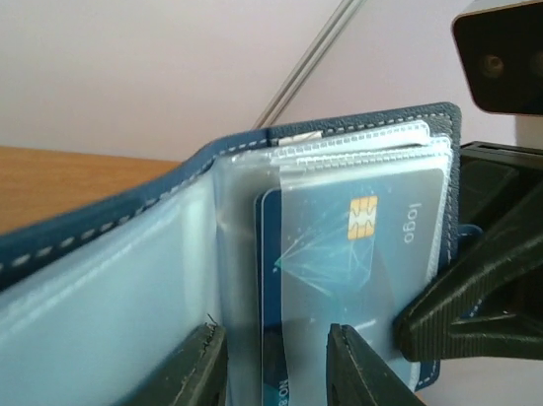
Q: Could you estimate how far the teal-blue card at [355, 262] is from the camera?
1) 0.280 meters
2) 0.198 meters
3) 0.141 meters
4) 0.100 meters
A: 4
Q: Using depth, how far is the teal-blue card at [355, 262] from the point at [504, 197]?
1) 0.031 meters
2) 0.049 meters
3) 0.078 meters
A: 3
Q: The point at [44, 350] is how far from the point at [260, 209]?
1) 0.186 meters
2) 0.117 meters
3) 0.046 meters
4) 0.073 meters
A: 3
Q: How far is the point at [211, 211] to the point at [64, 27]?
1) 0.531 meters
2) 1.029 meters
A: 1
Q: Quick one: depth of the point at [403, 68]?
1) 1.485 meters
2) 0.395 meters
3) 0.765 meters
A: 3
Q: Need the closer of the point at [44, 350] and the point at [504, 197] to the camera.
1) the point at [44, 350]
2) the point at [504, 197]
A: 1
